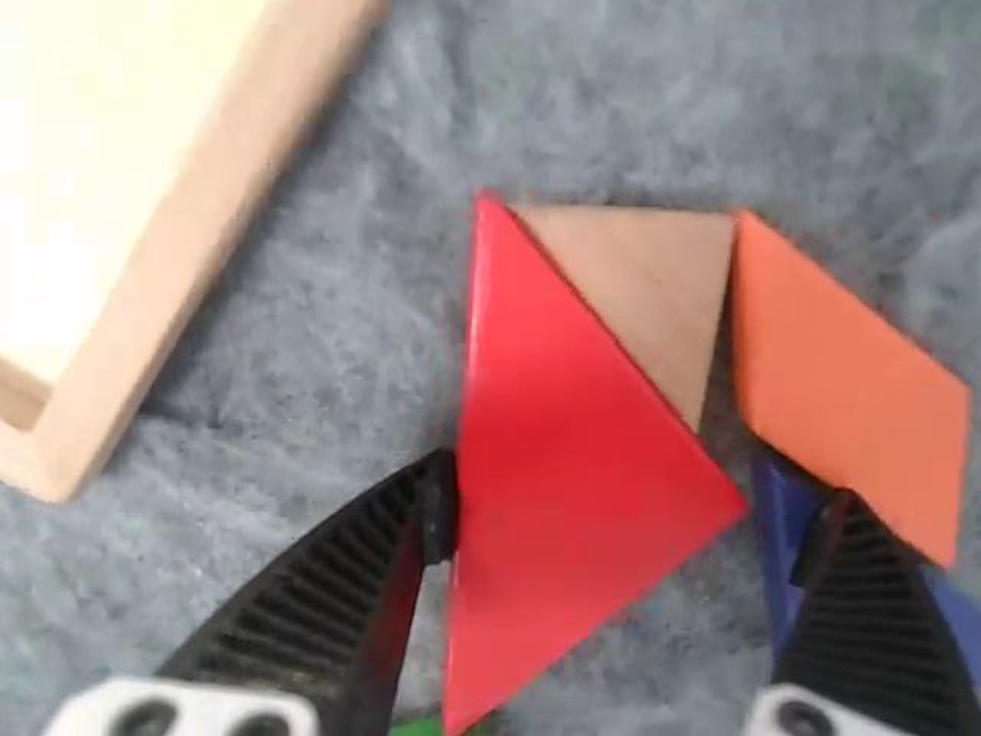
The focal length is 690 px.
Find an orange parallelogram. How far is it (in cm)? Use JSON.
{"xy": [843, 384], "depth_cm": 10.8}
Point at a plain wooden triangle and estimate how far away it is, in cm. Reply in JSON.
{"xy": [652, 284], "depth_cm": 10.3}
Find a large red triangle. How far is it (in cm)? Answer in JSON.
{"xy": [575, 460], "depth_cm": 10.7}
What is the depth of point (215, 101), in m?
0.092
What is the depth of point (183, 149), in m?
0.101
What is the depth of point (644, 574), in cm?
11.2
